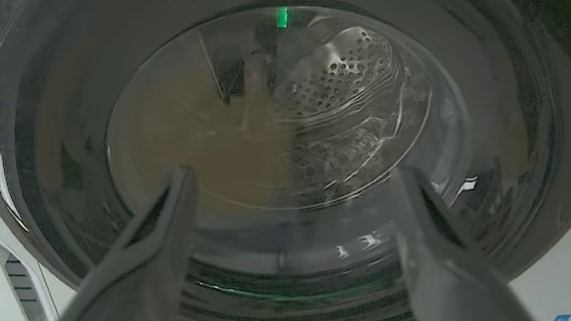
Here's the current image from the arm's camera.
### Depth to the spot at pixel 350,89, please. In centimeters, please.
I'd estimate 43.3 cm.

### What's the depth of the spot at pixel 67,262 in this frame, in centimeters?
Roughly 44.3 cm.

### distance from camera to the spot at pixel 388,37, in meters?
It's roughly 0.362 m from the lens.

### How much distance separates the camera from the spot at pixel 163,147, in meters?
0.436 m, roughly.

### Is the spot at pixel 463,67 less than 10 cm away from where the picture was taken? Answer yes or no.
No

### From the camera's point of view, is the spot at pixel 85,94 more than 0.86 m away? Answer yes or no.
No

